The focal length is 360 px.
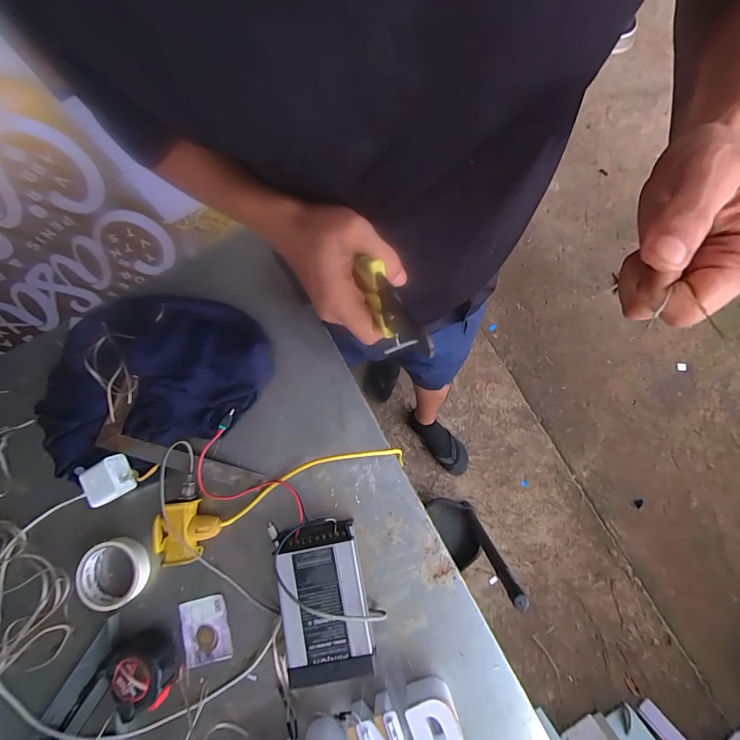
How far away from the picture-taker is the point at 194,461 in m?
0.531

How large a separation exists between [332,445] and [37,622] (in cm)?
50.3

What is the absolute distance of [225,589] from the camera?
1.741ft

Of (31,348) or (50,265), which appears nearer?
(31,348)

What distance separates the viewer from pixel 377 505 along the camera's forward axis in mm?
534

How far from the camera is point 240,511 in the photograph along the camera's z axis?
20.76 inches

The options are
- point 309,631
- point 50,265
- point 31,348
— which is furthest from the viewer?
point 50,265

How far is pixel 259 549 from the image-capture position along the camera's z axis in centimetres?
52.2

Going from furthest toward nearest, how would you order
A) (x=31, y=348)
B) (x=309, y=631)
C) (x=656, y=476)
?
(x=656, y=476)
(x=31, y=348)
(x=309, y=631)

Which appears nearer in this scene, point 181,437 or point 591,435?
point 181,437

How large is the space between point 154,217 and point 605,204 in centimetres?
165.4

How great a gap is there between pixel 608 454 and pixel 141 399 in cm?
140.8

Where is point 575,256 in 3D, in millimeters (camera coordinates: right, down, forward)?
(797, -438, 1398)

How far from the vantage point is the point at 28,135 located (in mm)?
910

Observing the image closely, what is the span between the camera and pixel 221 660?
512mm

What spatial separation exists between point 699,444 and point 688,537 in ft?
1.044

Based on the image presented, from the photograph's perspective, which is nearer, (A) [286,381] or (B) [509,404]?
(A) [286,381]

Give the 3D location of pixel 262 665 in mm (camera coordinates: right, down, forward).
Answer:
(-151, 415, 507)

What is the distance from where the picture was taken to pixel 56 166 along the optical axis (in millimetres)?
970

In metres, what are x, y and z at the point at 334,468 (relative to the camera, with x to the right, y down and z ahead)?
(-0.053, 0.148, 0.540)

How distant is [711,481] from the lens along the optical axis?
48.86 inches

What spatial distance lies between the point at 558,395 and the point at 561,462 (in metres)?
0.240

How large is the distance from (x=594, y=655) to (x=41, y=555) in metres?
1.500
